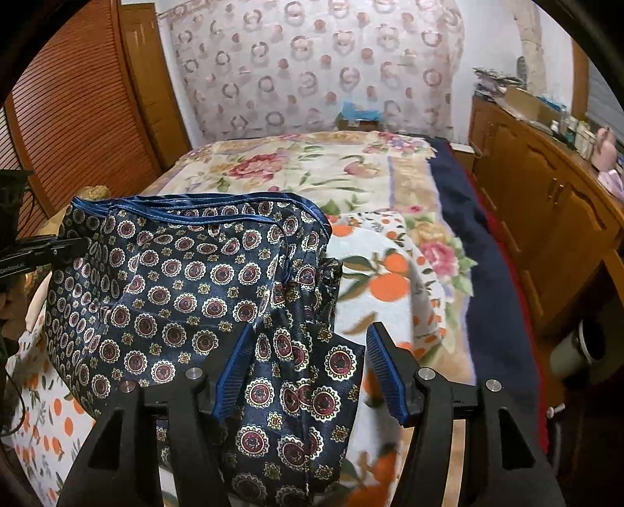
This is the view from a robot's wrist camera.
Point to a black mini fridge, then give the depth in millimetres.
no black mini fridge in this image
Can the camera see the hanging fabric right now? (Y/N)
Y
